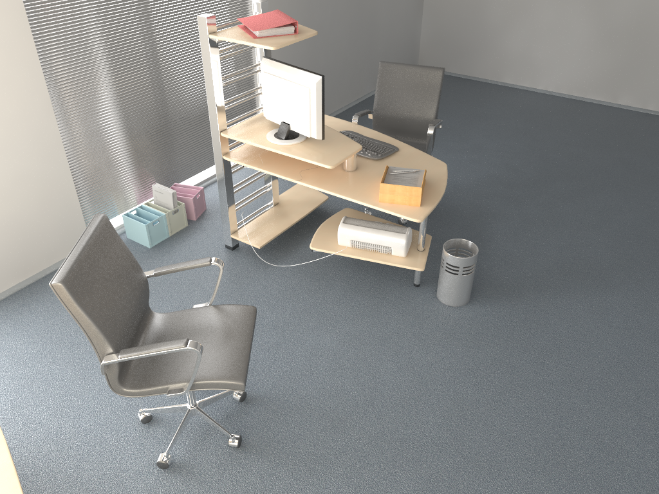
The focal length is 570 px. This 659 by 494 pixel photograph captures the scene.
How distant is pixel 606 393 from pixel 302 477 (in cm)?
163

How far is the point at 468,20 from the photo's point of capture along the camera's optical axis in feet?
22.6

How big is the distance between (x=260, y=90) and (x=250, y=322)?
1834 mm

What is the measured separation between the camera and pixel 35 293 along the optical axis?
143 inches

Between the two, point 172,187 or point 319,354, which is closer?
point 319,354

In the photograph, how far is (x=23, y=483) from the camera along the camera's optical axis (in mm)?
2521

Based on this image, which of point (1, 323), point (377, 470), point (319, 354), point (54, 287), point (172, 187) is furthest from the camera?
point (172, 187)

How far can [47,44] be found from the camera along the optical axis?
340 centimetres

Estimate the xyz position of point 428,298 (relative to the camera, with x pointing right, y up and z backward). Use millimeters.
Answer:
(622, -322, -3592)

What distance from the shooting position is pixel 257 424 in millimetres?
2788

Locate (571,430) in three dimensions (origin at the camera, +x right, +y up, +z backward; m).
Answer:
(1.17, -0.89, -2.76)

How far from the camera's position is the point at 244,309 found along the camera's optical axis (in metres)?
2.67

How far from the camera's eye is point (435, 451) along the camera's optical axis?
8.74 feet

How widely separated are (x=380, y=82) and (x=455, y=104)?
2456mm

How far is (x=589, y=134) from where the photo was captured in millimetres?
5741

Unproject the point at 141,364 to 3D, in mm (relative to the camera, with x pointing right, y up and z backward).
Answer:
(-805, -502, -2441)

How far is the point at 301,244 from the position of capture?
409cm

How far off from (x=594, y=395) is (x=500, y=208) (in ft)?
6.28

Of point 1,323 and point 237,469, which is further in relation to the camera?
point 1,323

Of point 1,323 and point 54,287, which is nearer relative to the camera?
point 54,287

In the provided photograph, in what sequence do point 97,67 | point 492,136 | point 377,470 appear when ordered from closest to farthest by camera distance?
point 377,470 → point 97,67 → point 492,136

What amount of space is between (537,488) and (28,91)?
3.41 metres

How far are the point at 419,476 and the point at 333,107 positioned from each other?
14.4 feet
